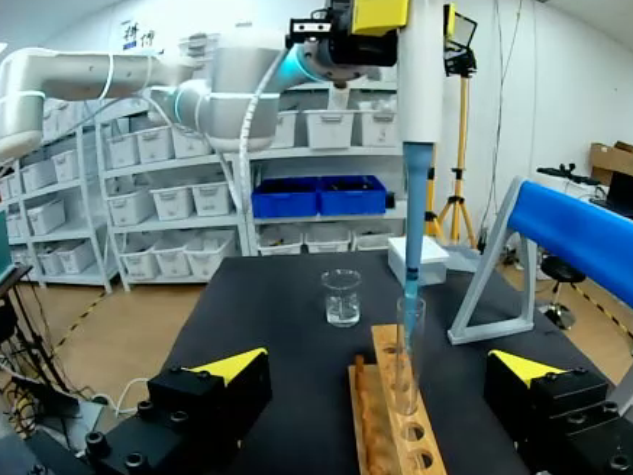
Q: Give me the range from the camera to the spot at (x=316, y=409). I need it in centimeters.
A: The camera is 35.0 cm from the spot at (x=316, y=409).
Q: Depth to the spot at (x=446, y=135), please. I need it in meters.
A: Its depth is about 2.213 m.
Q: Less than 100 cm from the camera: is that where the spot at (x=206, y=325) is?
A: Yes
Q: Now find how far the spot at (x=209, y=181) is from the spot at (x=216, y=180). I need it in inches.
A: The distance is about 2.3 in.
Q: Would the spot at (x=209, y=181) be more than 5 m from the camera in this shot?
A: No
